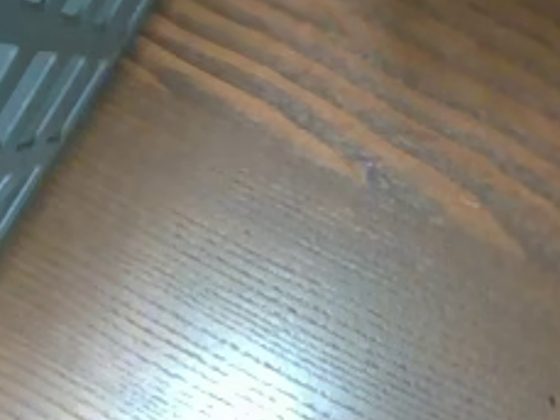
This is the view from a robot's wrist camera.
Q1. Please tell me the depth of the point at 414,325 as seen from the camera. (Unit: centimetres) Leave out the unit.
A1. 27.6

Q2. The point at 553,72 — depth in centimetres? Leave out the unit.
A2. 26.2

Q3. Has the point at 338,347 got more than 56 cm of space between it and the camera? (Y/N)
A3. N

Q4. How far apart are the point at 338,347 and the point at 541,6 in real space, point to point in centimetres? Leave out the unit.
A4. 13.7

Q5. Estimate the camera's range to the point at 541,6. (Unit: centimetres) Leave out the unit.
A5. 26.1

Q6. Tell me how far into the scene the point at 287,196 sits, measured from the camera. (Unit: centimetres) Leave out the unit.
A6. 28.0

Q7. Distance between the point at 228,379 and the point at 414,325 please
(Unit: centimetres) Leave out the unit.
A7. 6.9

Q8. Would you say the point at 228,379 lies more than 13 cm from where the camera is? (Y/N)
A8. Y

